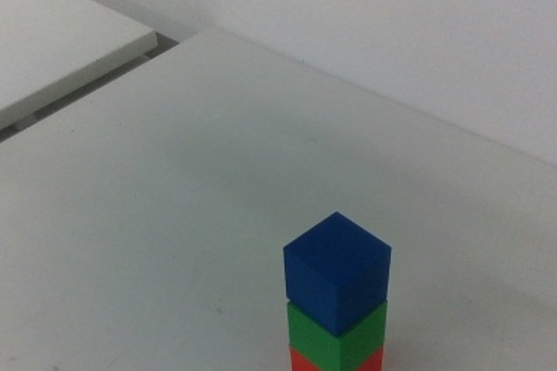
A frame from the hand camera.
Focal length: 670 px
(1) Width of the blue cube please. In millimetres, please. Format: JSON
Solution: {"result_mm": 68}
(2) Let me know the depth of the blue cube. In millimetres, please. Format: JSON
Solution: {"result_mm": 422}
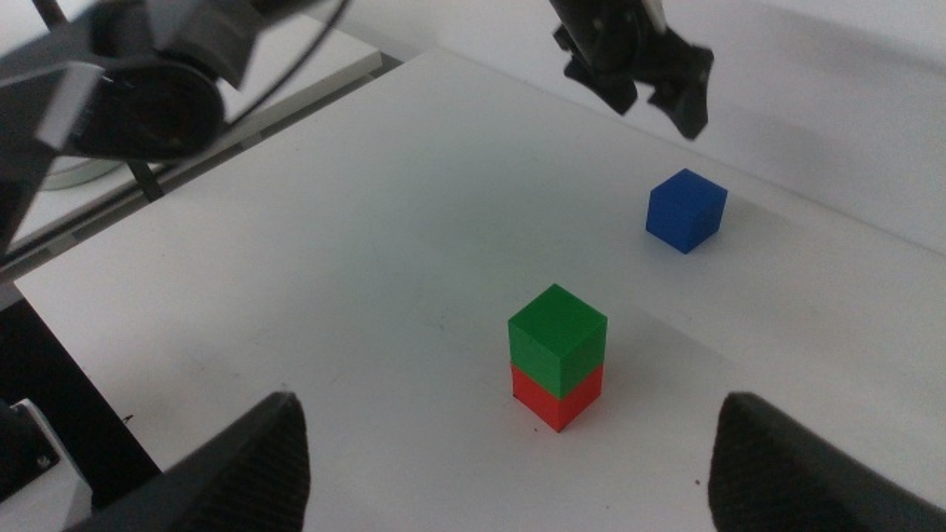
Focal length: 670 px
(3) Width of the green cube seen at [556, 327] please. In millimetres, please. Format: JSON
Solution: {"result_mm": 68}
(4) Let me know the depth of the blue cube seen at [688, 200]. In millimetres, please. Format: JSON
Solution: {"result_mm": 615}
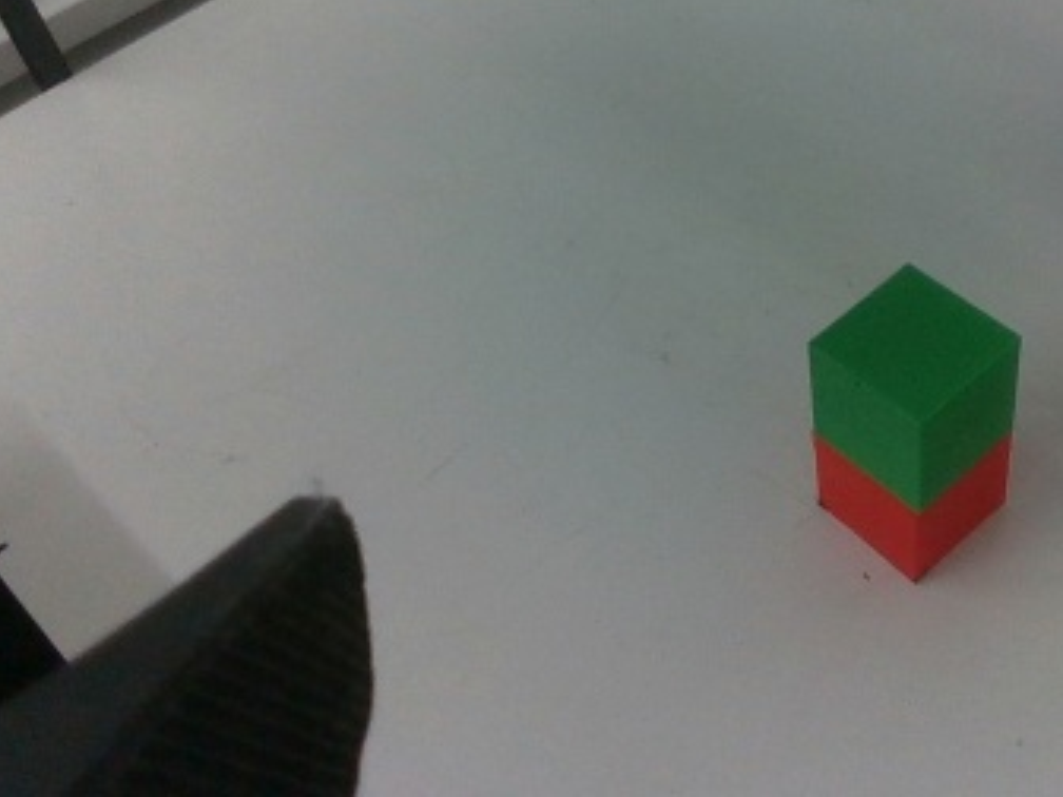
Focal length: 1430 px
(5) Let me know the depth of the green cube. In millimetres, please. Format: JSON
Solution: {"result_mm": 457}
